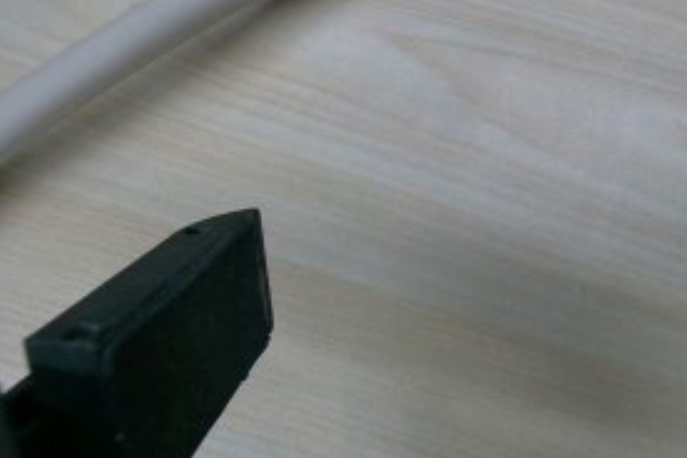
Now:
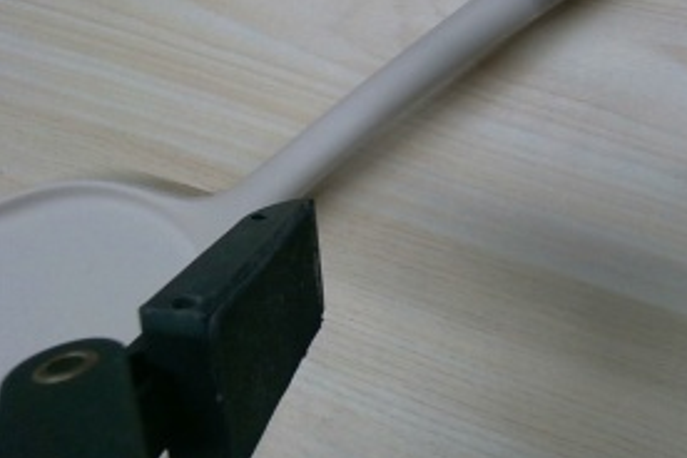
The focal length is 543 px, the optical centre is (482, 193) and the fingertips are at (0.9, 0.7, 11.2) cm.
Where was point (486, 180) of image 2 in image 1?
[206, 163]
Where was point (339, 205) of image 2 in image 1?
[43, 188]
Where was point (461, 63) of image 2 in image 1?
[176, 40]
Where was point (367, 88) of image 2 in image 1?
[65, 59]
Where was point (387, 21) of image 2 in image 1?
out of view
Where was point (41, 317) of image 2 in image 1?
out of view
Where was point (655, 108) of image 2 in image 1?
[378, 93]
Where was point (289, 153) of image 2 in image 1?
out of view
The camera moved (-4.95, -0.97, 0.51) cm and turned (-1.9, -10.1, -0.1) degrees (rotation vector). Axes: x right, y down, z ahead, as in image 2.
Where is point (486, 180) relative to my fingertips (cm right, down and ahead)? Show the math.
Match in image 1: (206, 163)
Lens distortion: small
Without the rotation = (206, 163) rotated by (1.9, 10.1, 0.1) degrees = (317, 147)
Shift in x = 317 - 486 = -169 px
Pixels from centre = 317 - 482 = -165 px
Depth = (focal length * move right - pixels from centre * move ahead) / shift = (543 * (-4.95) - (-165) * 0.51) / (-169) = (-2687.85 - (-84.15)) / (-169) = -2603.7 / (-169) = 15.4 cm
Right of the camera = (x - centre x) * depth / focal length = (486 - 482) * 15.4 / 543 = 0.1 cm
Down from the camera = (y - centre y) * depth / focal length = (180 - 193) * 15.4 / 543 = -0.4 cm
Offset = (right, down, depth) - fingertips = (0.1, -0.4, 15.4) - (0.9, 0.7, 11.2) = (-0.8, -1.1, 4.2) cm
Between the fingers? no
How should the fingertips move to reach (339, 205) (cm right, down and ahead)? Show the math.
Match in image 1: (43, 188)
Lens distortion: small
Without the rotation = (43, 188) rotated by (1.9, 10.1, 0.1) degrees = (183, 171)
Shift in x = 183 - 339 = -156 px
Pixels from centre = 183 - 482 = -299 px
Depth = (focal length * move right - pixels from centre * move ahead) / shift = (543 * (-4.95) - (-299) * 0.51) / (-156) = (-2687.85 - (-152.49)) / (-156) = -2535.36 / (-156) = 16.3 cm
Right of the camera = (x - centre x) * depth / focal length = (339 - 482) * 16.3 / 543 = -4.3 cm
Down from the camera = (y - centre y) * depth / focal length = (205 - 193) * 16.3 / 543 = 0.4 cm
Offset = (right, down, depth) - fingertips = (-4.3, 0.4, 16.3) - (0.9, 0.7, 11.2) = (-5.2, -0.3, 5.1) cm
Between the fingers? no
